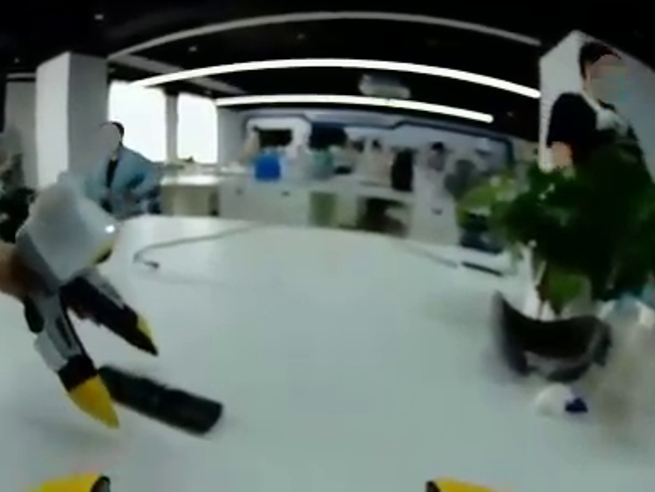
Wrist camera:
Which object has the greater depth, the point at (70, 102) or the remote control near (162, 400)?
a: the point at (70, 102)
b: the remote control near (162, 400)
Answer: a
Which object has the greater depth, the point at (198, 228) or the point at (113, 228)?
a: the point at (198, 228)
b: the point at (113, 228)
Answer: a
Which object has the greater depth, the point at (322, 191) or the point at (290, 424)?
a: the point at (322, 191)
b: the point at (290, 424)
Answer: a
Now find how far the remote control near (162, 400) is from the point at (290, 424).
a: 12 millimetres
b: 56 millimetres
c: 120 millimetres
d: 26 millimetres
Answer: c
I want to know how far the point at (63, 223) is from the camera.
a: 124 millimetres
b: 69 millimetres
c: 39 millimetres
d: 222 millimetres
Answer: d
